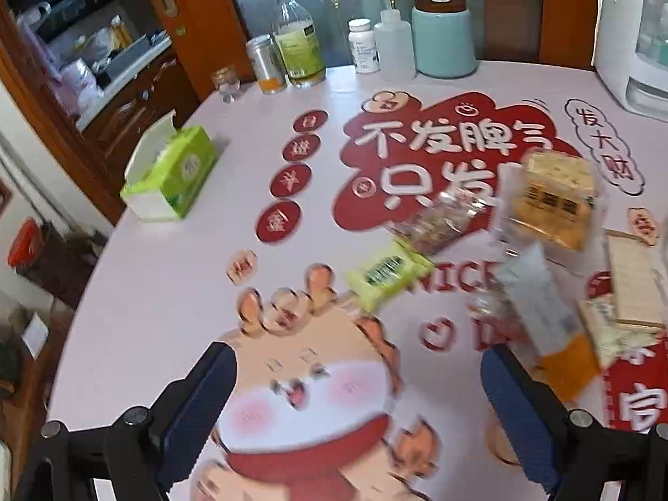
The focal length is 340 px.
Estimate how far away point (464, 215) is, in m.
0.304
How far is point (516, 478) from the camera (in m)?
0.192
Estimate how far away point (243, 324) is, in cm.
30.9
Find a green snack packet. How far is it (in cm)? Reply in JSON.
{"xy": [394, 267], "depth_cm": 29.8}
